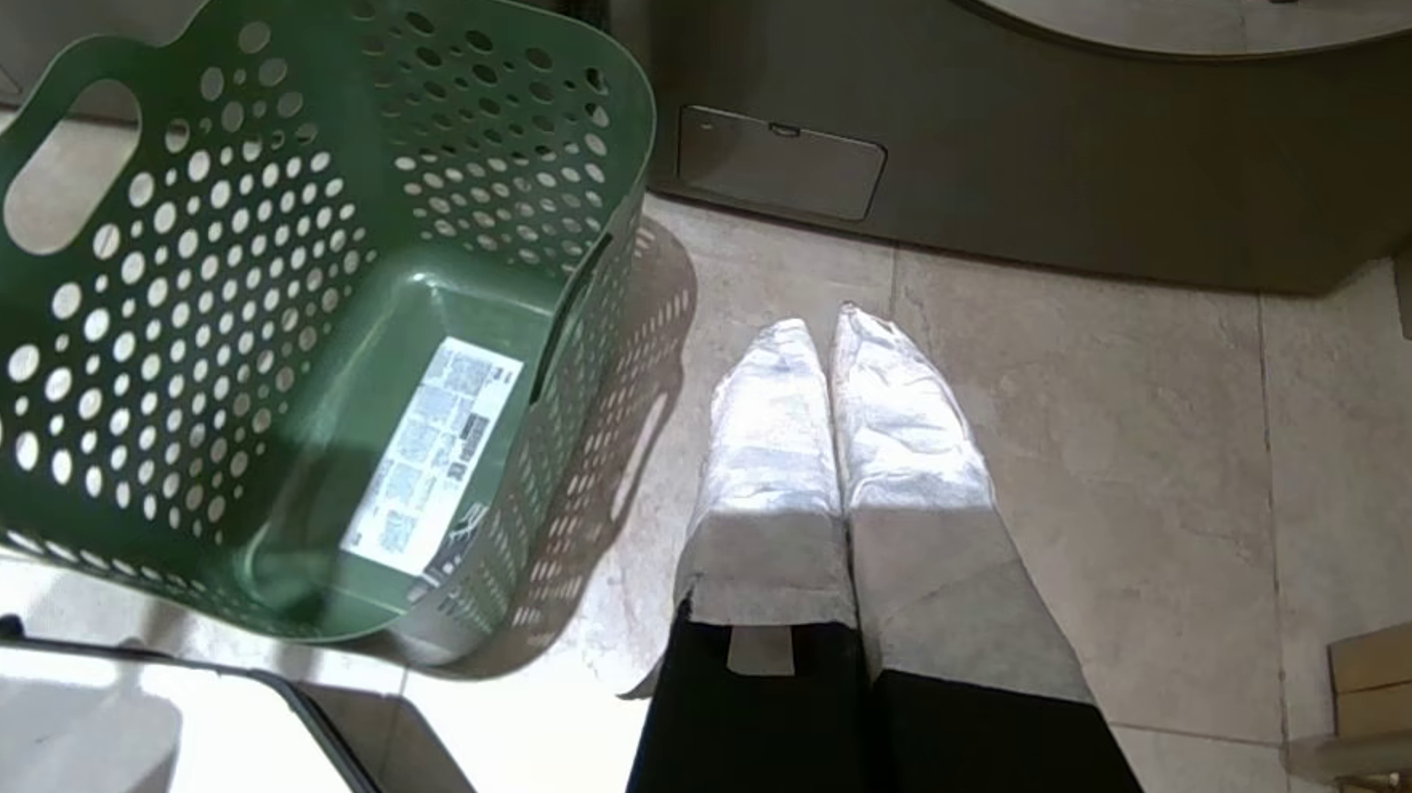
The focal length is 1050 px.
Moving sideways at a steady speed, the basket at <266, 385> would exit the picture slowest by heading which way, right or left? right
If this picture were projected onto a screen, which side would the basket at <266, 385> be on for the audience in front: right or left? left
